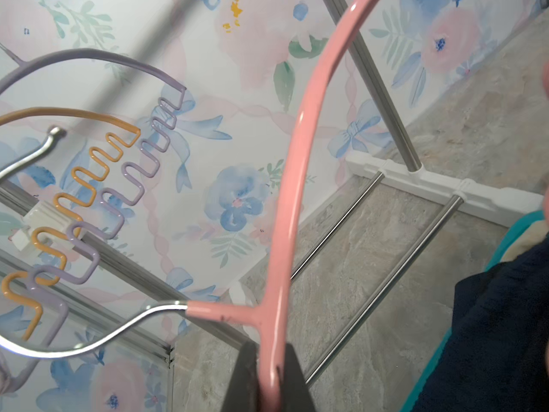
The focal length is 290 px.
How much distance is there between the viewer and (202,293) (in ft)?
2.366

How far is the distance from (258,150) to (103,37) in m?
0.327

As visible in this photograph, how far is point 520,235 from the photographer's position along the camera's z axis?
0.278 m

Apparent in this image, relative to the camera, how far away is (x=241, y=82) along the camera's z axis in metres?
0.552

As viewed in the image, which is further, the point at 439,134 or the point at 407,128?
the point at 407,128

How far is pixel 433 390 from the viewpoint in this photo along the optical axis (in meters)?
0.162

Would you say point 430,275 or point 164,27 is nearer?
point 430,275

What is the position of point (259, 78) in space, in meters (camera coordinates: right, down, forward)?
(-0.031, -0.236, 0.556)

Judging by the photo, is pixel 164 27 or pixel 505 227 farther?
pixel 164 27

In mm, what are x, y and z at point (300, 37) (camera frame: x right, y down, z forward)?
(51, -307, 546)

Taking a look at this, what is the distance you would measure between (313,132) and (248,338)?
418 mm

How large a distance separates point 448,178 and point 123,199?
59.5cm

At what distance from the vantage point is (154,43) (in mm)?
487

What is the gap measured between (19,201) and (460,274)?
0.523 metres

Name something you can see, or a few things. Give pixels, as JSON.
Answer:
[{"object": "pink hanger", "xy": [314, 108]}]

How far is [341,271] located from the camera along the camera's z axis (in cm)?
52.9

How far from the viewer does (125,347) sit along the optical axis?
26.90 inches

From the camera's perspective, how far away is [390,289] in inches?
17.64
